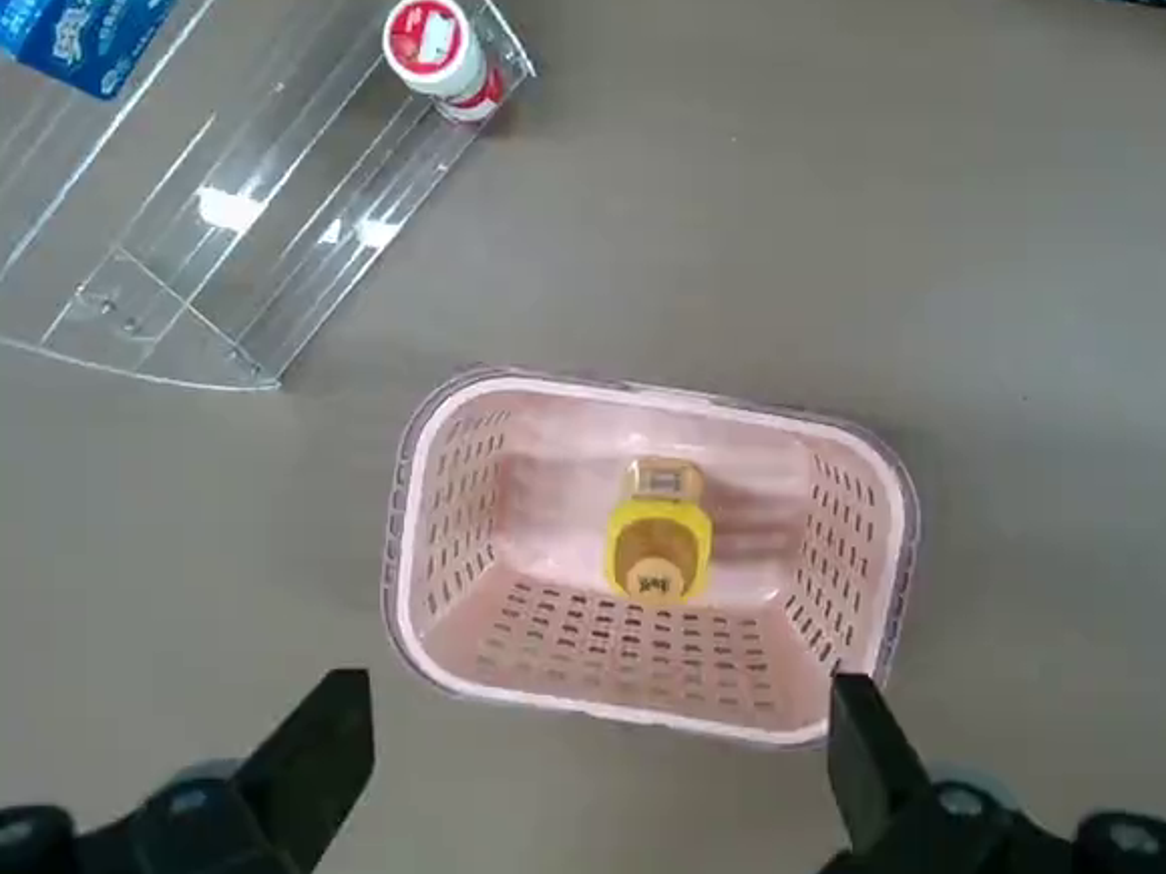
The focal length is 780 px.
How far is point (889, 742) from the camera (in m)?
0.11
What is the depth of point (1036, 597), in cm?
62.5
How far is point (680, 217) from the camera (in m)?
0.59
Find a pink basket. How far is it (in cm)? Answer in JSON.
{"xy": [503, 609], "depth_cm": 56.1}
